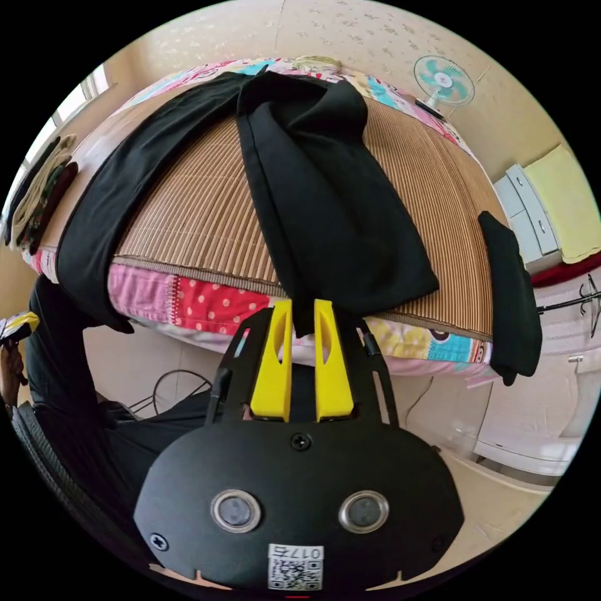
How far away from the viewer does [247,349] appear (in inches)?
3.19

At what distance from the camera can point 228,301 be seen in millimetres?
159

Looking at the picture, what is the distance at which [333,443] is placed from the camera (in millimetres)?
43

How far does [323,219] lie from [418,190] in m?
0.217

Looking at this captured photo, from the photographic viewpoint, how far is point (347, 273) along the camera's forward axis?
0.536 ft

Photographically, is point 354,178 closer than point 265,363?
No

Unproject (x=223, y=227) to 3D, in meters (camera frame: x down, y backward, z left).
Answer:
(-0.082, -0.163, 0.080)

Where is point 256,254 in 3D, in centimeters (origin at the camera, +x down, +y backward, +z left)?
(-5.0, -16.4, 4.2)

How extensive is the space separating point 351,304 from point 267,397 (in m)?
0.123

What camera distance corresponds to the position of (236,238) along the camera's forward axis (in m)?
0.163

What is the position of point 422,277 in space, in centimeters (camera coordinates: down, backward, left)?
(-3.2, -16.8, -13.8)

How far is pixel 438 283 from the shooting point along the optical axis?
171mm

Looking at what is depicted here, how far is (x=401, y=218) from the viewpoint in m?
0.180

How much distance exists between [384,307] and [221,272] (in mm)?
163

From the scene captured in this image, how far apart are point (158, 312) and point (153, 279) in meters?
0.037

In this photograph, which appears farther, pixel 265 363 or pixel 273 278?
pixel 273 278

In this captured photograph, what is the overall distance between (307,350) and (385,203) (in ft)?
0.654

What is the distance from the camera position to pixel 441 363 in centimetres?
18.5

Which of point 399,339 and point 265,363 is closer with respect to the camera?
point 265,363

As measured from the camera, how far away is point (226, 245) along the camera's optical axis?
6.31 inches

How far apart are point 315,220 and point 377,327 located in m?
0.126
